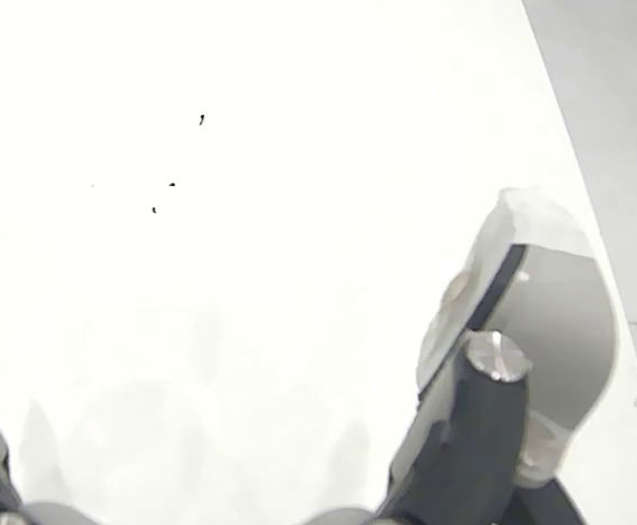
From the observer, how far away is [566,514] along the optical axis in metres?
0.093

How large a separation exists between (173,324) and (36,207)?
8.4 cm

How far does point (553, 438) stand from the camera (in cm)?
9.5

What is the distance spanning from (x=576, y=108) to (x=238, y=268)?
1545 millimetres

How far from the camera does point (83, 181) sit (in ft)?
0.778

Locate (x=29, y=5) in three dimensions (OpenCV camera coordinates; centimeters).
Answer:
(-16.9, -15.6, 27.7)

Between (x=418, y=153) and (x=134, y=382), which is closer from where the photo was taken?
(x=134, y=382)

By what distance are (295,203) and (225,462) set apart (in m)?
0.125

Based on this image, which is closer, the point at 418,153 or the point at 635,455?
the point at 635,455

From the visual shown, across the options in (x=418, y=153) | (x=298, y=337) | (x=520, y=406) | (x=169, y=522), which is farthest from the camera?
(x=418, y=153)

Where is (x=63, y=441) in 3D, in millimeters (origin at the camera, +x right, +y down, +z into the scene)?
(-92, 67, 187)

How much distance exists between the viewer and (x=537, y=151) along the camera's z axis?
34.6cm

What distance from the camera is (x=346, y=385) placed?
23.8cm

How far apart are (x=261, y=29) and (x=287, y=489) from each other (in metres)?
0.259

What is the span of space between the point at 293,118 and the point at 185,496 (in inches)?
7.76

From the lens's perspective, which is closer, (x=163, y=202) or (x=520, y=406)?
(x=520, y=406)

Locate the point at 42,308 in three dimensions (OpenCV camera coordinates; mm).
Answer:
(-111, 20, 205)

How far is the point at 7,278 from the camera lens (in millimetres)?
204

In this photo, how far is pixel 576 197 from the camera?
337 mm

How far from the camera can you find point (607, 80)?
167.6cm

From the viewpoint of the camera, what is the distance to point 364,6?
1.212ft

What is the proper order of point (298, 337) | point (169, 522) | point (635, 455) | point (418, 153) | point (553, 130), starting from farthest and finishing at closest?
1. point (553, 130)
2. point (418, 153)
3. point (635, 455)
4. point (298, 337)
5. point (169, 522)

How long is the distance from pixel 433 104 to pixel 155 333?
0.221m
